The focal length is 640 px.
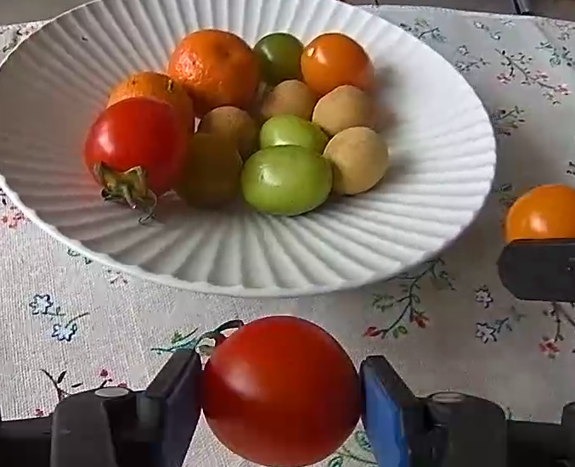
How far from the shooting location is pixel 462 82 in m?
0.275

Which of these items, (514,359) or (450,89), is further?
(450,89)

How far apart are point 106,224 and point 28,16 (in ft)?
3.137

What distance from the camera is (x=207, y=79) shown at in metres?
0.258

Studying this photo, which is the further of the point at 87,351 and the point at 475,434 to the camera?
the point at 87,351

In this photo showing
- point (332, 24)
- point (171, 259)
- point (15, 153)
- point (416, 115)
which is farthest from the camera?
point (332, 24)

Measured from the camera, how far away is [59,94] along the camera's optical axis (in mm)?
254

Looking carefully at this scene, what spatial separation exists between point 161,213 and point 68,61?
9.7cm

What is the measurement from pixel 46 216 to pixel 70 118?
0.079 m

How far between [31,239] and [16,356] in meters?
0.052

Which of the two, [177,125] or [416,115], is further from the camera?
[416,115]

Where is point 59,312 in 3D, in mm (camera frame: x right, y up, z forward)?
(-81, -28, 215)

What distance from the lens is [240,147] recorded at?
0.252m

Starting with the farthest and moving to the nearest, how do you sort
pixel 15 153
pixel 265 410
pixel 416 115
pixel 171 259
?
pixel 416 115 → pixel 15 153 → pixel 171 259 → pixel 265 410

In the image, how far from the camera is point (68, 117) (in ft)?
0.822

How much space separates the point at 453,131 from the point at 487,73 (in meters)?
0.148

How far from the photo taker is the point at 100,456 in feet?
0.272

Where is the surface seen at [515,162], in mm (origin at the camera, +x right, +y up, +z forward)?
(120, 37, 318)

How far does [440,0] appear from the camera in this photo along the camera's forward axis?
1229 millimetres

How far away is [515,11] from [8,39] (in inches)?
47.75

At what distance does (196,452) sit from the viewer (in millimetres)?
187

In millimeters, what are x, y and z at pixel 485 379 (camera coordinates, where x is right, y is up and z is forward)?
(71, -53, 217)

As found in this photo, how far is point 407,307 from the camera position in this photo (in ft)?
0.771
